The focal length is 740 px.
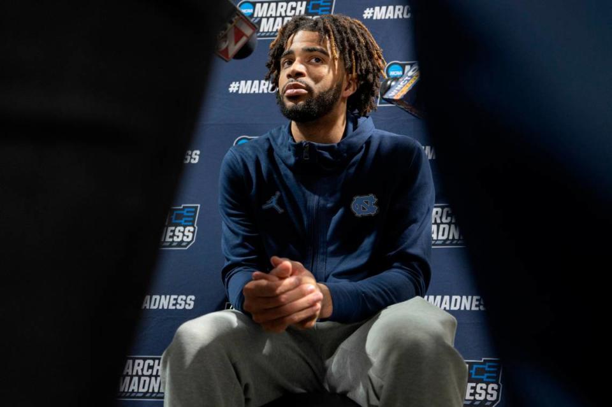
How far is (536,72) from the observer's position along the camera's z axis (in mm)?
2080

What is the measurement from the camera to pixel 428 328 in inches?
49.7

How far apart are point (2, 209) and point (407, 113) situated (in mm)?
1144

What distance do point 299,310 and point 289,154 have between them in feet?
1.57

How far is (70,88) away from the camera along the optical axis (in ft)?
7.53

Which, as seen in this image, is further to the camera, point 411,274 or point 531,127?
point 531,127

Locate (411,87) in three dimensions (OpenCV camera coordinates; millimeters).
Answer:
(302, -332, 2133)

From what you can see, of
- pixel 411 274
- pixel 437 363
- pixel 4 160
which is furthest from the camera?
pixel 4 160

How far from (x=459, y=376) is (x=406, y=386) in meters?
0.10

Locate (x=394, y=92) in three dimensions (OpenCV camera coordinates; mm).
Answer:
(255, -318, 2133)

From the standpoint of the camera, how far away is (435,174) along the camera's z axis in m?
2.08

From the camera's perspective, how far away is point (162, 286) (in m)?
2.12

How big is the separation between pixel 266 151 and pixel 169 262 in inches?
23.7

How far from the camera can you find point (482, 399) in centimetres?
189

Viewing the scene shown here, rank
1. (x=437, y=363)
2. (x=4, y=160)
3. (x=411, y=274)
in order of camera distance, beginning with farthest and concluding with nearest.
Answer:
(x=4, y=160) → (x=411, y=274) → (x=437, y=363)

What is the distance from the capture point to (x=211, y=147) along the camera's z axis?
2.23 metres

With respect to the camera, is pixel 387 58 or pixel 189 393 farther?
pixel 387 58

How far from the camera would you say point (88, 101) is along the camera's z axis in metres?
2.33

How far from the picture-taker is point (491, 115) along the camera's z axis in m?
2.08

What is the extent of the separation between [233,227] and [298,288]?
0.38 m

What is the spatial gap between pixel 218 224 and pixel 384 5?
0.83 m

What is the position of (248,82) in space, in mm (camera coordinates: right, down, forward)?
(-176, -369, 2271)

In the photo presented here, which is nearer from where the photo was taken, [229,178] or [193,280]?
[229,178]
